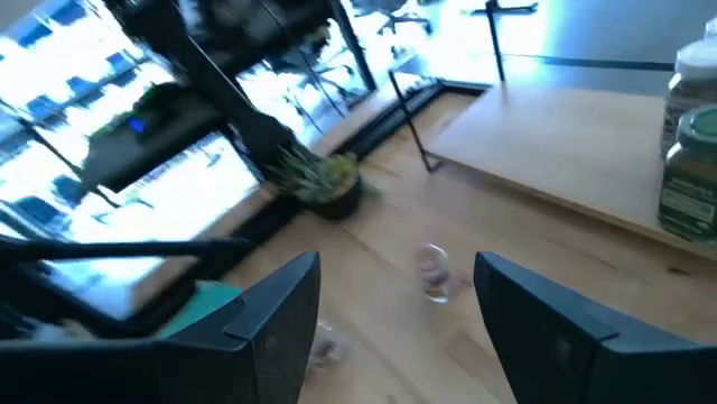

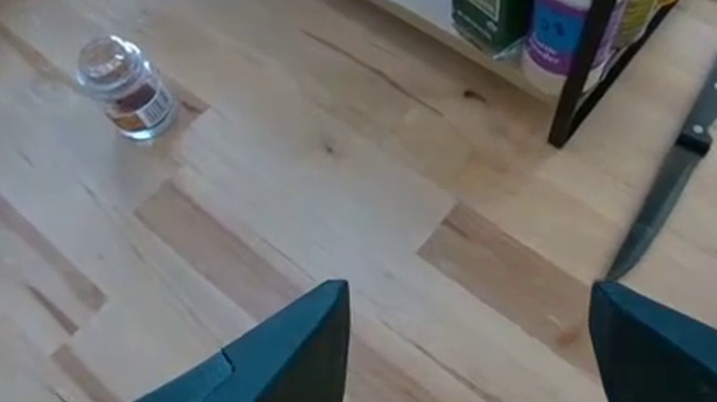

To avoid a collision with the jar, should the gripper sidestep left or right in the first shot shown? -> left
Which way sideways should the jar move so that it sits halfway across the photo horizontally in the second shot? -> right
